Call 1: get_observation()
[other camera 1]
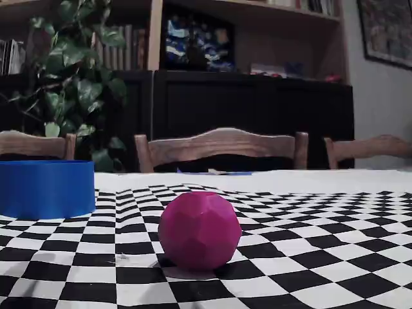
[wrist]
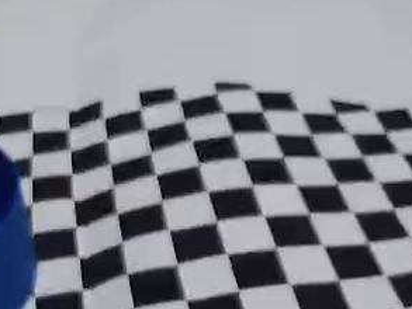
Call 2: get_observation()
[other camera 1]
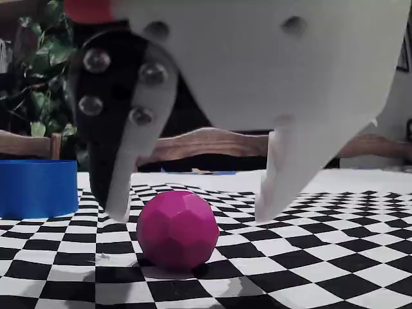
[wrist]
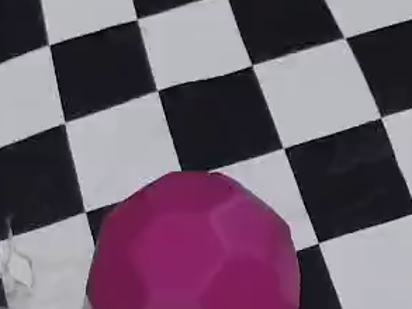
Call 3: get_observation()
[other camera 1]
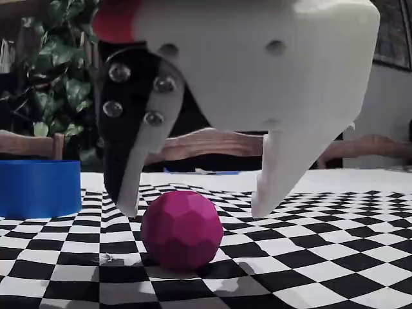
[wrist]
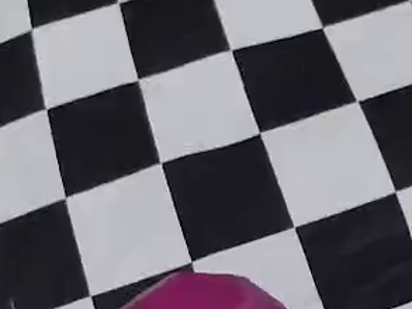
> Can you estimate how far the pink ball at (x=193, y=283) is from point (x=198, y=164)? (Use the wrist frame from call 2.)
~4.4 centimeters
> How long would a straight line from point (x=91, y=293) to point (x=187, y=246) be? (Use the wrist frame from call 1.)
~4.3 centimeters
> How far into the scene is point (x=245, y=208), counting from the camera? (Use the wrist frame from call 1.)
~32.5 centimeters
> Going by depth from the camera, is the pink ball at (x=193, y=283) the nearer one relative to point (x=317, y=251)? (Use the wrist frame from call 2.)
Yep
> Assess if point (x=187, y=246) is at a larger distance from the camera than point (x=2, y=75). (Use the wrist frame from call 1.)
Nope
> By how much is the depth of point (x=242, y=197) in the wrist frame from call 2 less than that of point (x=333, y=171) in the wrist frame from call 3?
2.9 centimeters
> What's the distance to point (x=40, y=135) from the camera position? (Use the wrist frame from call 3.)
~15.4 centimeters
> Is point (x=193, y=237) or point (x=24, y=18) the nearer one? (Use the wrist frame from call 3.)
Point (x=193, y=237)
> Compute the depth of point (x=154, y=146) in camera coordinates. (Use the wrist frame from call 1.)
~36.8 centimeters
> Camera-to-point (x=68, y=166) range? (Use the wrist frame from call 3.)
~15.0 centimeters
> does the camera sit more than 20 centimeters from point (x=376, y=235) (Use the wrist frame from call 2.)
Nope
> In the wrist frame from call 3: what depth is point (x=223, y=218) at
~14.3 centimeters
